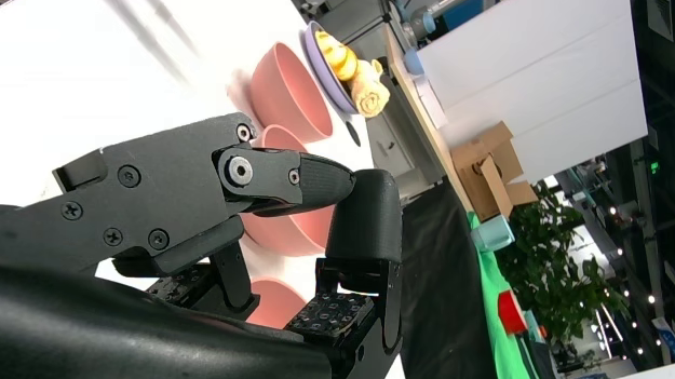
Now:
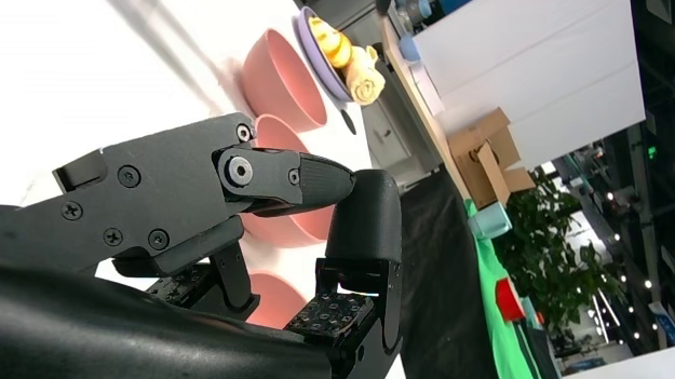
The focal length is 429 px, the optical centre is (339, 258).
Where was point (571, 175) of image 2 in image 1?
[574, 189]
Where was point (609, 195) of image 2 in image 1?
[612, 210]
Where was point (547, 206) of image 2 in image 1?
[549, 220]
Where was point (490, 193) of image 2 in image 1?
[493, 206]
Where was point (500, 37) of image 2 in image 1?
[503, 52]
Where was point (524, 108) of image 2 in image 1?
[527, 122]
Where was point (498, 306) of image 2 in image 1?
[500, 318]
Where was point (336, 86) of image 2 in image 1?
[341, 99]
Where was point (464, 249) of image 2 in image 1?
[467, 262]
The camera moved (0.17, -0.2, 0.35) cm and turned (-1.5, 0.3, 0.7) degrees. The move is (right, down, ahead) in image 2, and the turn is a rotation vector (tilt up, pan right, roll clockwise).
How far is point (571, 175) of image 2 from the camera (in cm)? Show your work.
Same point in image 1: (574, 189)
Lens distortion: small
With the camera's turn undone = (574, 189) rotated by (1.5, -0.3, -0.7) degrees = (571, 175)
Disparity in x = 571 - 571 = 0 px, too small to triangulate
Depth by eye ~ 395.1 cm
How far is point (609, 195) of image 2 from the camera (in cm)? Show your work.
Same point in image 1: (612, 210)
Lens distortion: small
With the camera's turn undone = (612, 210) rotated by (1.5, -0.3, -0.7) degrees = (609, 195)
Disparity in x = 609 - 609 = 0 px, too small to triangulate
Depth by eye ~ 387.0 cm
